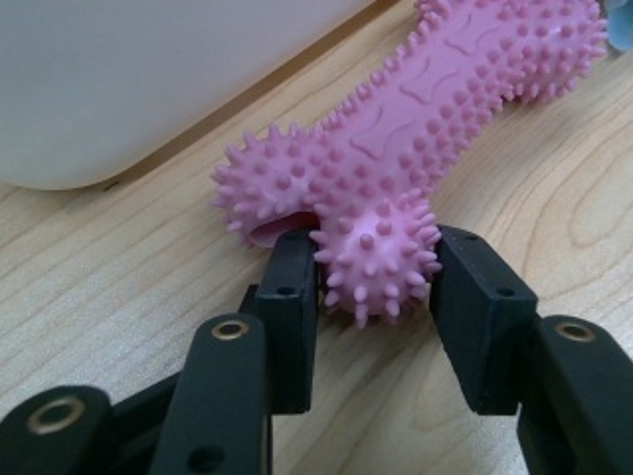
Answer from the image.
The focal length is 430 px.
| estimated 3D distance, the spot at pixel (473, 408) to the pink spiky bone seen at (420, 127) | 5.6cm |
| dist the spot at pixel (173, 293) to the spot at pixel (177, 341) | 1.3cm |
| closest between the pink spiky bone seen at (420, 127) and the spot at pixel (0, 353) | the pink spiky bone seen at (420, 127) |
